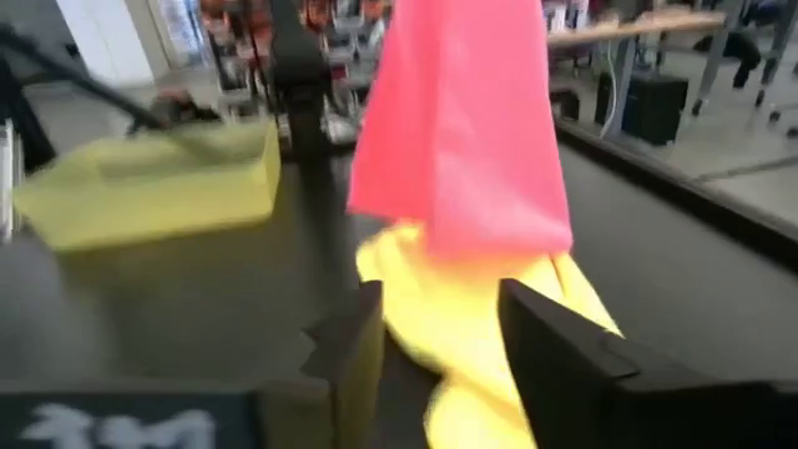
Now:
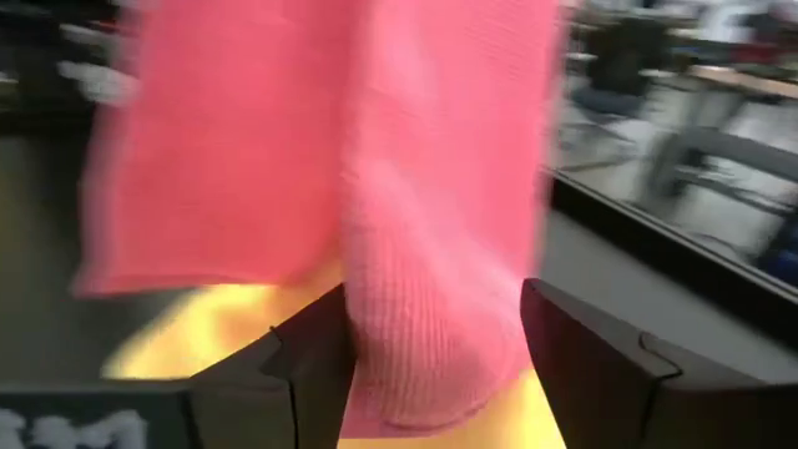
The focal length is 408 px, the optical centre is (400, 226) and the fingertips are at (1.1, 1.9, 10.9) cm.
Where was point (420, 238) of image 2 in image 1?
[474, 194]
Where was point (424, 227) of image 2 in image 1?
[476, 191]
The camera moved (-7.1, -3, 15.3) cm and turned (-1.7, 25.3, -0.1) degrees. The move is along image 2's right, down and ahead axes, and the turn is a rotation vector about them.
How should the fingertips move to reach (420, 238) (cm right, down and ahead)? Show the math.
Same point in image 1: (474, 194)
Lens distortion: small
Without the rotation = (474, 194) rotated by (1.7, -25.3, 0.1) degrees = (291, 181)
Shift in x = 291 - 420 = -129 px
Pixels from centre = 291 - 400 = -109 px
Depth = (focal length * move right - pixels from centre * move ahead) / shift = (408 * (-7.1) - (-109) * 15.3) / (-129) = (-2896.8 - (-1667.7)) / (-129) = -1229.1 / (-129) = 9.5 cm
Right of the camera = (x - centre x) * depth / focal length = (420 - 400) * 9.5 / 408 = 0.5 cm
Down from the camera = (y - centre y) * depth / focal length = (238 - 226) * 9.5 / 408 = 0.3 cm
From the fingertips = (right, down, depth) - fingertips = (0.5, 0.3, 9.5) - (1.1, 1.9, 10.9) = (-0.6, -1.6, -1.4) cm
Between the fingers? no
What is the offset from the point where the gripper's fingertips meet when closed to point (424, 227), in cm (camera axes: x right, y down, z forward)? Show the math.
Same point in image 1: (476, 191)
Lens distortion: small
Without the rotation = (476, 191) rotated by (1.7, -25.3, 0.1) degrees = (293, 178)
Shift in x = 293 - 424 = -131 px
Pixels from centre = 293 - 400 = -107 px
Depth = (focal length * move right - pixels from centre * move ahead) / shift = (408 * (-7.1) - (-107) * 15.3) / (-131) = (-2896.8 - (-1637.1)) / (-131) = -1259.7 / (-131) = 9.6 cm
Right of the camera = (x - centre x) * depth / focal length = (424 - 400) * 9.6 / 408 = 0.6 cm
Down from the camera = (y - centre y) * depth / focal length = (227 - 226) * 9.6 / 408 = 0.0 cm
From the fingertips = (right, down, depth) - fingertips = (0.6, 0.0, 9.6) - (1.1, 1.9, 10.9) = (-0.5, -1.9, -1.3) cm
Between the fingers? no
